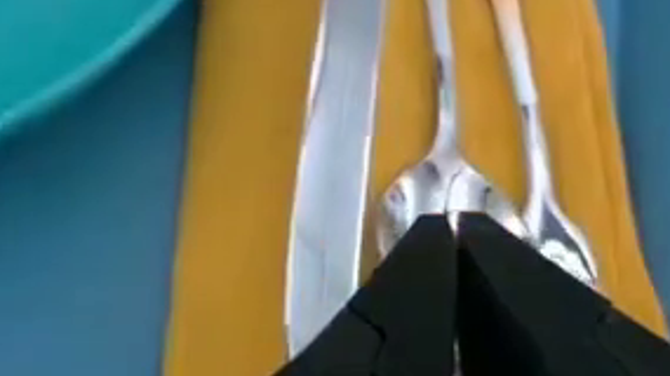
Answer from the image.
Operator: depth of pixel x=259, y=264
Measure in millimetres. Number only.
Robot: 177
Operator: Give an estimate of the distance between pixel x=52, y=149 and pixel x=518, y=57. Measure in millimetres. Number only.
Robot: 126
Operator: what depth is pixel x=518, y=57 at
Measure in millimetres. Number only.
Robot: 212
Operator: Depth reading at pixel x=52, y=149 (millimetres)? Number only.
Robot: 185
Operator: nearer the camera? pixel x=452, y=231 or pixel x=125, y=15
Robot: pixel x=452, y=231
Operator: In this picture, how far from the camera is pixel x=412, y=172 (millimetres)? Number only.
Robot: 192
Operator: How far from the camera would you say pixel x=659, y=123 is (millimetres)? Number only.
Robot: 212
